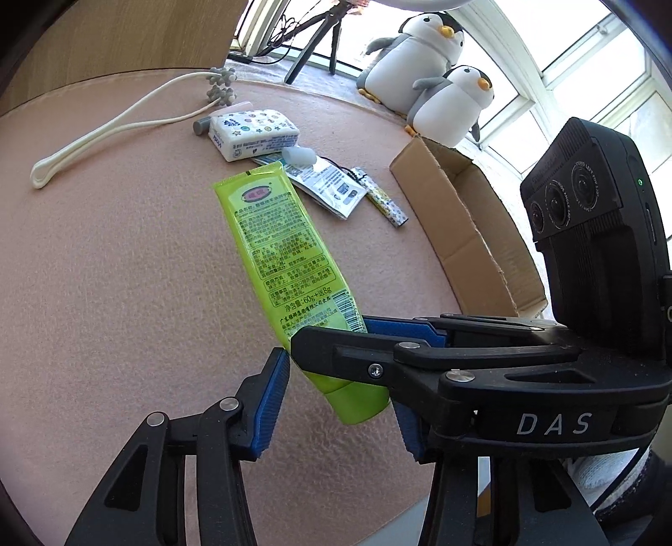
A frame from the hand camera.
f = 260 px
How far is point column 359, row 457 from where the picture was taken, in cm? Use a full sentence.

In camera coordinates, point column 359, row 457 has a depth of 14.7 cm.

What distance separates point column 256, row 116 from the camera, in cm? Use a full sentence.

The distance between the lens and point column 256, row 116 is 19.9 cm.

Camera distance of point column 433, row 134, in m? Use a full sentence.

In this image, the depth of point column 433, row 134 is roughly 0.419 m.

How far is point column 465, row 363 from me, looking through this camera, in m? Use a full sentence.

Measured from the camera, point column 465, row 363 is 0.065 m away.

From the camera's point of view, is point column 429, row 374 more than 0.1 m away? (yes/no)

No.

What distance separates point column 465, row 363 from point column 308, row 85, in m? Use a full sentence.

distance from point column 465, row 363 to point column 308, row 85 is roughly 0.482 m

